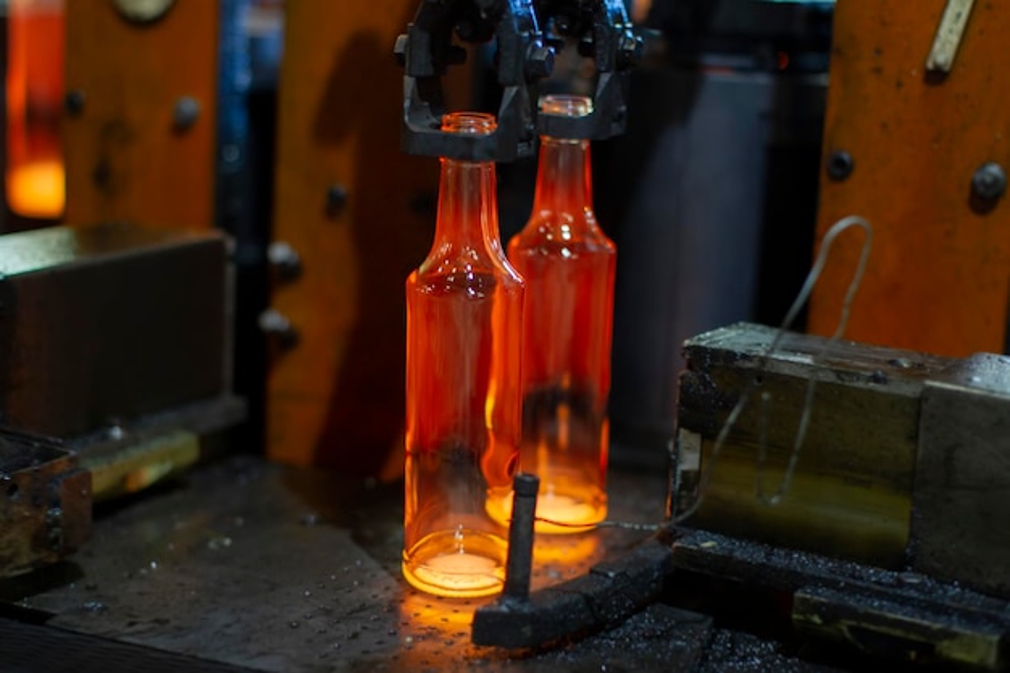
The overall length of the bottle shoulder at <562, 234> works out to 0.06 metres.
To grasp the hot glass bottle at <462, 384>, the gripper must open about 0.06 metres.
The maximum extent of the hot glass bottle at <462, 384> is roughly 0.27 metres.
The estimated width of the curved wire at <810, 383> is 0.03 metres.
